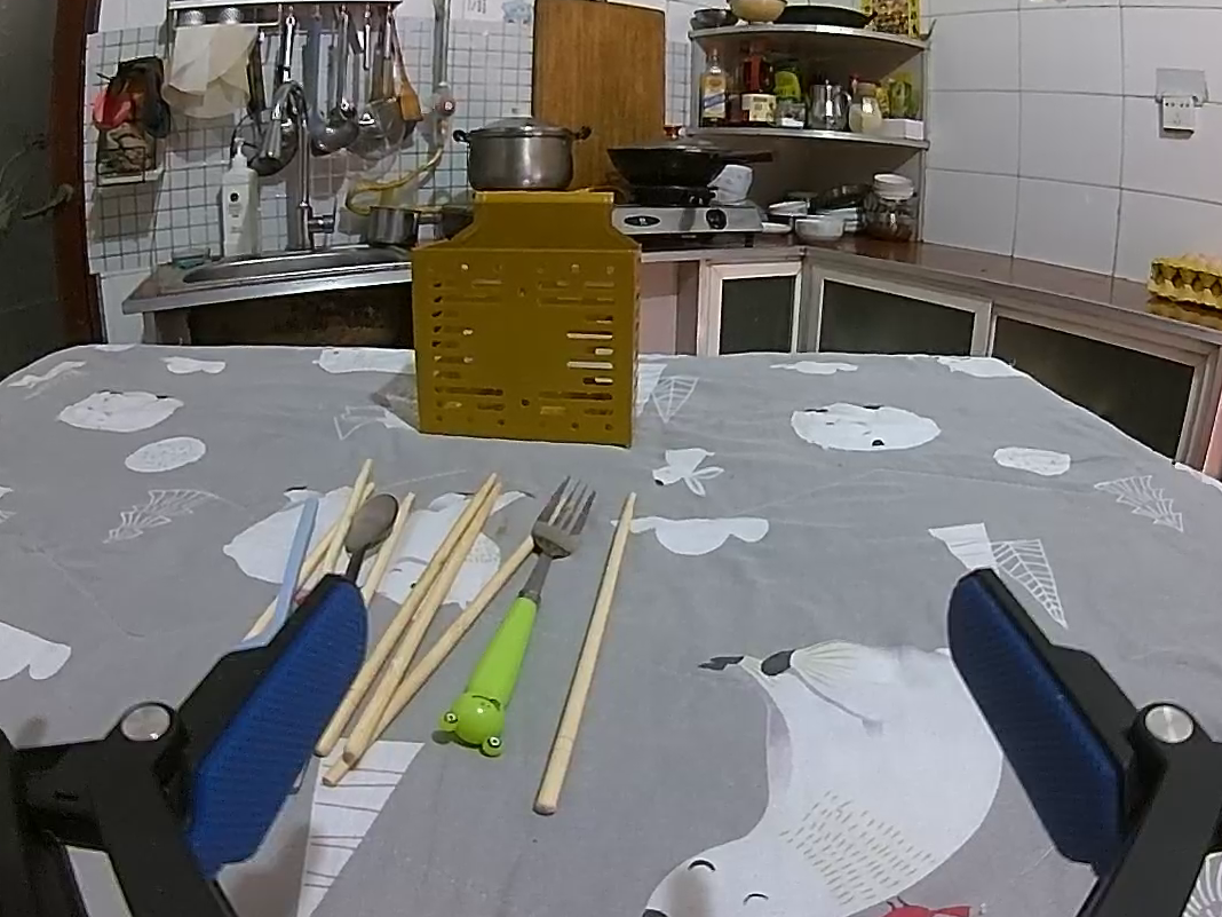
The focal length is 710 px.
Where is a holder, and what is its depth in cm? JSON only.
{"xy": [526, 349], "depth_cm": 46.1}
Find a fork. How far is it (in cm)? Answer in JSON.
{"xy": [526, 613], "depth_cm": 27.1}
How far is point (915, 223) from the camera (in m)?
2.079
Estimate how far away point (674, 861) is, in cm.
16.4
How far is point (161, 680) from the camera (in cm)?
20.4
